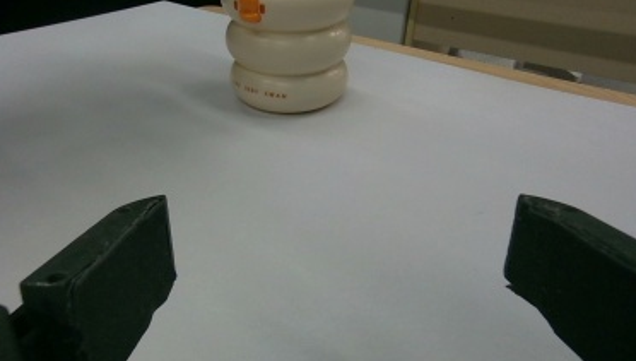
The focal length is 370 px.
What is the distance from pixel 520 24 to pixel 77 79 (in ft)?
4.409

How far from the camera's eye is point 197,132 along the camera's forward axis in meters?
0.284

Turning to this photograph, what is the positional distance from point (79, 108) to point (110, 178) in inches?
4.71

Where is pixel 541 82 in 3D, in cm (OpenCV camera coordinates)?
(24.4, -10.7, 41.3)

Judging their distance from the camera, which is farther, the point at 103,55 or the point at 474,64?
the point at 474,64

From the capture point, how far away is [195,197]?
0.223 meters

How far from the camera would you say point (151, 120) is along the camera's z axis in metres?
0.299

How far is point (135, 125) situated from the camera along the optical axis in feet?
0.956

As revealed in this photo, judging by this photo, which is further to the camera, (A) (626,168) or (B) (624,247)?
(A) (626,168)

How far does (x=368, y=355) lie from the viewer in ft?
0.488

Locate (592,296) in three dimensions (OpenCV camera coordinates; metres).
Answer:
(0.051, 0.022, 0.070)

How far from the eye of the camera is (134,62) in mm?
402

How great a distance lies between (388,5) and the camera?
143.9 centimetres

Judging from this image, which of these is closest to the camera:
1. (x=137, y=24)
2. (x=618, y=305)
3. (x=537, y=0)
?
(x=618, y=305)

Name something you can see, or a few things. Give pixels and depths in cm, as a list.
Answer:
- cream holder (288, 45): 27.3 cm

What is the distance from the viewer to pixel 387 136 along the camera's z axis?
28.7 cm

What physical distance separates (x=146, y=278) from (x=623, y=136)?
1.151 ft

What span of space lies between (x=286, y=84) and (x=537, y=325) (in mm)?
223
